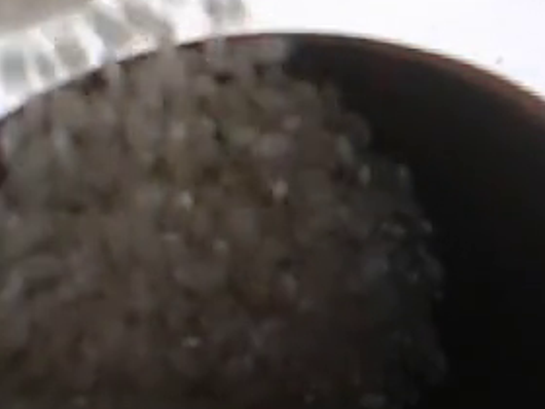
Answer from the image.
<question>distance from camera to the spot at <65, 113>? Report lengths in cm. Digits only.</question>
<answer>10.5</answer>
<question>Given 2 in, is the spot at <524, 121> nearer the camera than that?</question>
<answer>No</answer>
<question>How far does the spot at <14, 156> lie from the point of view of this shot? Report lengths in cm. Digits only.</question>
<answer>10.3</answer>
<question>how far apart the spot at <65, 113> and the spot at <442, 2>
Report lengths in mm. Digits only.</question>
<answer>214</answer>
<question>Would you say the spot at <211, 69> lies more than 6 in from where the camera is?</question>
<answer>No</answer>
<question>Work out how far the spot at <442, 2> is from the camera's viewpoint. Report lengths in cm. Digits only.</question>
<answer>29.8</answer>
